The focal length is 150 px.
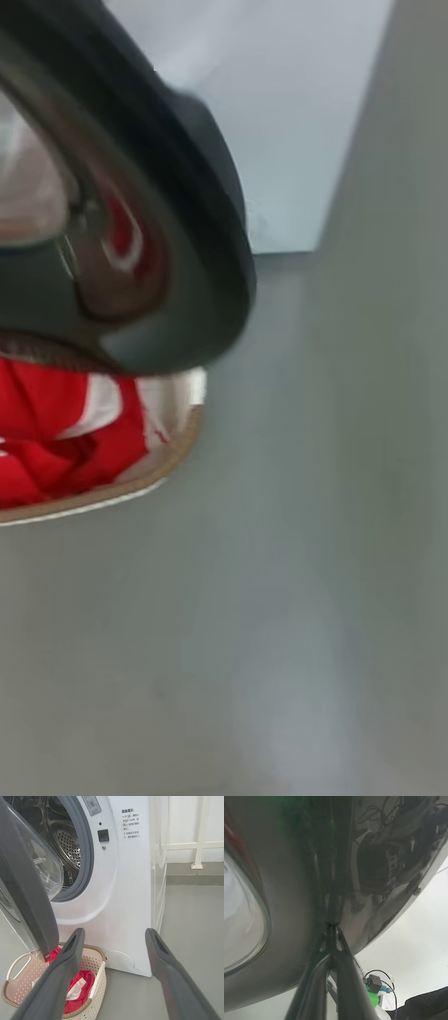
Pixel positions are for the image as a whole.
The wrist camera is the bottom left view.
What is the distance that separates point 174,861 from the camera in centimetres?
122.3

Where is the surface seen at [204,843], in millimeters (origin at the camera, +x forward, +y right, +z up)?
(1039, 620, 429)

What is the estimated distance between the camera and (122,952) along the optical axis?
1.573ft

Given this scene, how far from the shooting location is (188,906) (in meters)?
0.862

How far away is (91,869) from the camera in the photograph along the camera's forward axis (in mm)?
384

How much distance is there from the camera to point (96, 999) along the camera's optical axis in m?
0.401

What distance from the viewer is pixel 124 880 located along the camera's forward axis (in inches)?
13.51

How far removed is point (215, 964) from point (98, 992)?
427mm

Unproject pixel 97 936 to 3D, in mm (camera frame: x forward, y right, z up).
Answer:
(482, -47, -93)

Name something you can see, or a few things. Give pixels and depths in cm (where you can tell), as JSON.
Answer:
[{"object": "basket", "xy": [97, 979], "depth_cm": 39.4}, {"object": "door", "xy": [14, 877]}, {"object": "washing machine", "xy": [122, 889], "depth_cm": 35.7}, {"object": "white railing", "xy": [221, 844], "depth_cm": 100.2}]

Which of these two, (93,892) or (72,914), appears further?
(72,914)

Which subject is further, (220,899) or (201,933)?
(220,899)

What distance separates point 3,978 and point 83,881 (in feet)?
1.978

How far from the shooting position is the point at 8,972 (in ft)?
1.511

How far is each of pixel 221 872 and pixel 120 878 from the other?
1000 millimetres

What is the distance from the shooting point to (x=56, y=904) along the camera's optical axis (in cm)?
49.8

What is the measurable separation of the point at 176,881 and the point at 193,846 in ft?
0.859

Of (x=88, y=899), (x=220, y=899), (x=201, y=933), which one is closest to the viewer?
(x=88, y=899)
